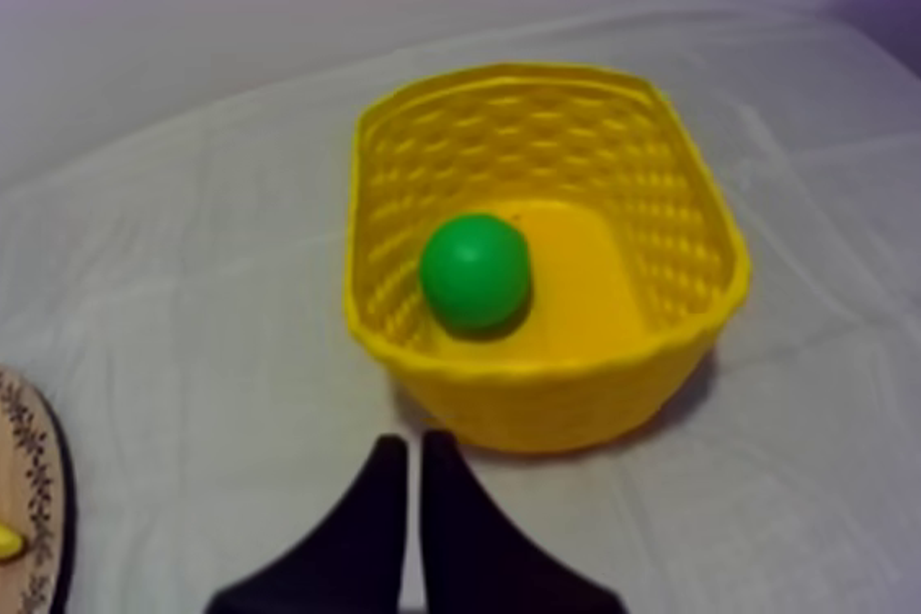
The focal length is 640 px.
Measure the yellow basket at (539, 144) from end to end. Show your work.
Physical span ≈ 17.9 cm
Edge pixels: (348, 258), (748, 258)
Apparent span = 748 - 348 = 400 px
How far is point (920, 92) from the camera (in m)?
0.510
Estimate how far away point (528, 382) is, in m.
0.234
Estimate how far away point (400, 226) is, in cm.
38.4
